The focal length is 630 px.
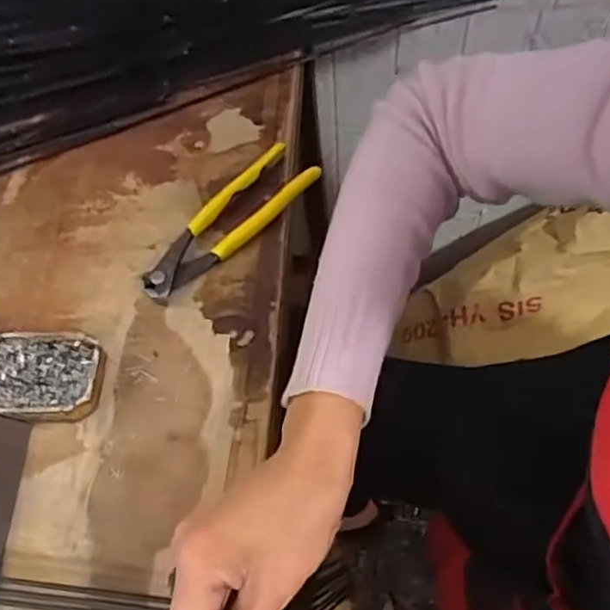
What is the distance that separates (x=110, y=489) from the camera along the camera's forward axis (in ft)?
1.324

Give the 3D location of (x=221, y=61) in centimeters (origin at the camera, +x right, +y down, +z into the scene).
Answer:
(-7.4, -21.4, 56.2)

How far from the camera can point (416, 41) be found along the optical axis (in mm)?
749

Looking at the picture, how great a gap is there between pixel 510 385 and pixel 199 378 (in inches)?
10.90

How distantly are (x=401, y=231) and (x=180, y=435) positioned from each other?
19.7cm

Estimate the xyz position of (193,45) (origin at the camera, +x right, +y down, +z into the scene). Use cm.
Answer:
(-10.0, -22.9, 56.4)

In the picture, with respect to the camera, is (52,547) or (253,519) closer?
(253,519)

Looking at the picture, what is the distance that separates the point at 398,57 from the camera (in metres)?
0.772

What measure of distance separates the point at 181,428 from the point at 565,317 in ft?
2.189

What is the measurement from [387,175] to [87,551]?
30.1cm

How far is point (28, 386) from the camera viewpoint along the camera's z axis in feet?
1.410

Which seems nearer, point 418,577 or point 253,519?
point 253,519

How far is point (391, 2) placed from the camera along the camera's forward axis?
1.918 feet

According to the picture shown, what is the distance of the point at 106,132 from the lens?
55.9cm

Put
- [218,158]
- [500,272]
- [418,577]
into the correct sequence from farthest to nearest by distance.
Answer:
[418,577] → [500,272] → [218,158]

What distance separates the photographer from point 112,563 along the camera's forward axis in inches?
14.91

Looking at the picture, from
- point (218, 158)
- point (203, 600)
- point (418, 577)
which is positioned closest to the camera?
point (203, 600)

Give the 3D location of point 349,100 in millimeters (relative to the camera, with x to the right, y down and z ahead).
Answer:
(56, -262, 828)

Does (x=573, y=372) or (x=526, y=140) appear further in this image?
(x=573, y=372)

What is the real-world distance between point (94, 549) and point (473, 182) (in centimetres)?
32.5

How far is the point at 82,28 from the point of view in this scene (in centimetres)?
55.5

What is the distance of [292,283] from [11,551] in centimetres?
77.1

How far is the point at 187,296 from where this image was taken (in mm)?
469
